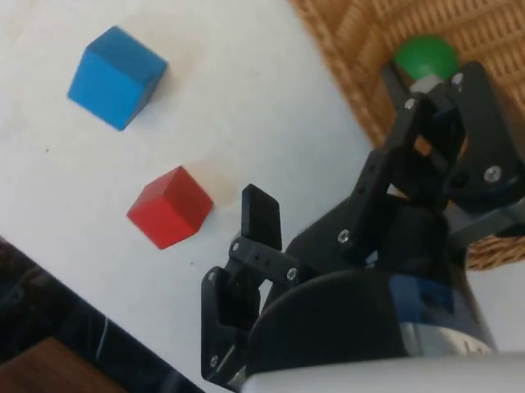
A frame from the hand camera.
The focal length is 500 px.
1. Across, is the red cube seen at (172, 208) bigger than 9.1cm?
No
